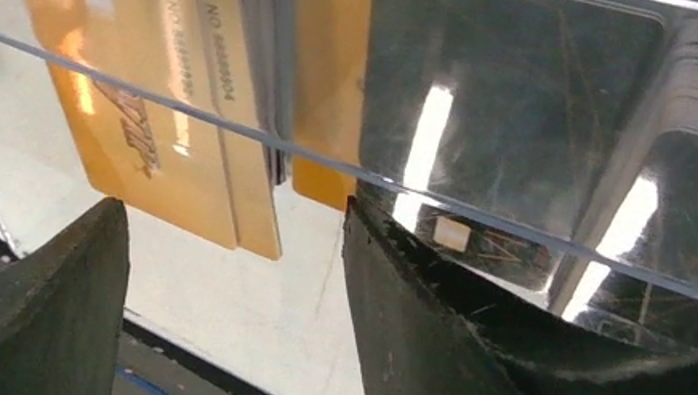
**Looking at this photo, is the surface at (375, 303) or the surface at (149, 111) farther from where the picture was taken?**
the surface at (149, 111)

**how about the surface at (34, 176), is it farther than 50 cm from the camera**
no

**Out of the surface at (375, 26) and the surface at (234, 379), which one is the farther away?**
the surface at (234, 379)

**What's the distance to the surface at (292, 242) from the camera position? No need to be exact.**
24 cm

**How much is the distance from the surface at (34, 176) to the surface at (375, 26)? No need to be exact.**
21 cm

